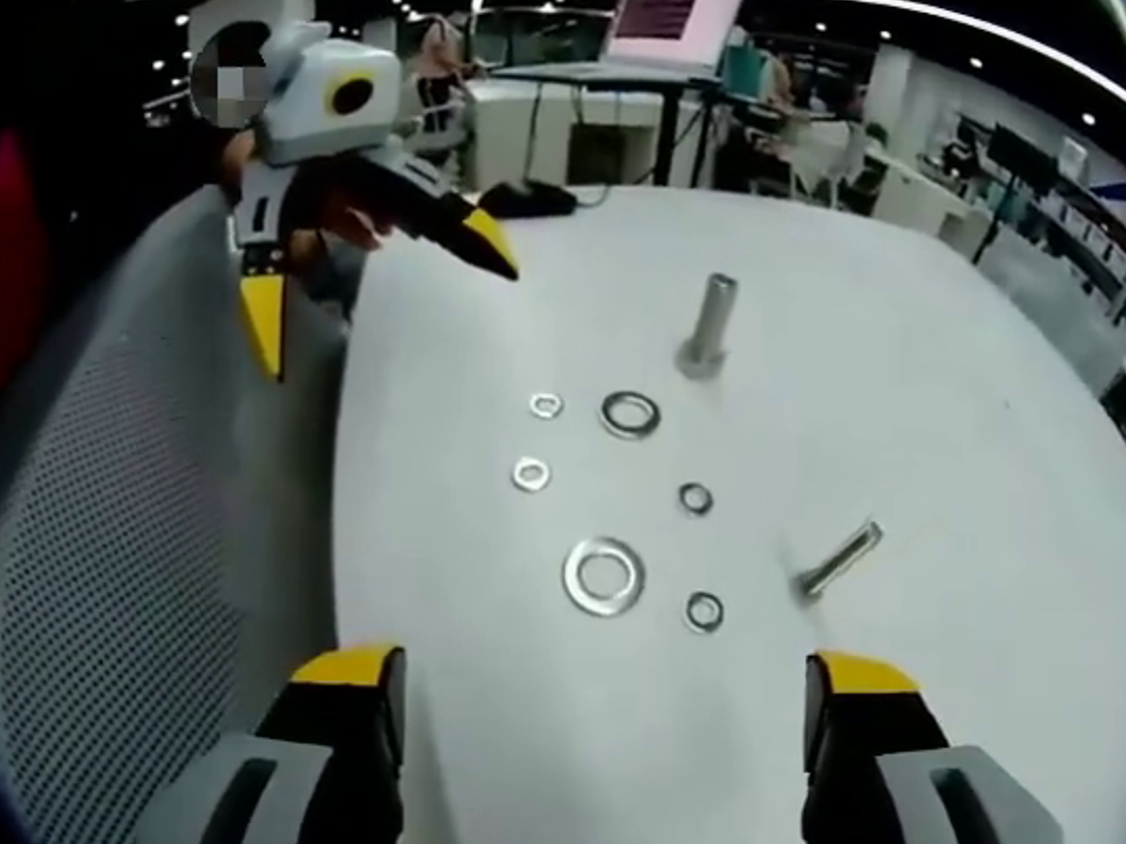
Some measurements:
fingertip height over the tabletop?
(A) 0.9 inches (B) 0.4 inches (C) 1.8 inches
(C)
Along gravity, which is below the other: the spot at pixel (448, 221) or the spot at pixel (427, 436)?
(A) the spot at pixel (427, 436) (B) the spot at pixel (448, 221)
(A)
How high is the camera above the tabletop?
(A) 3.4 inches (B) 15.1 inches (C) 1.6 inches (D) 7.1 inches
(D)
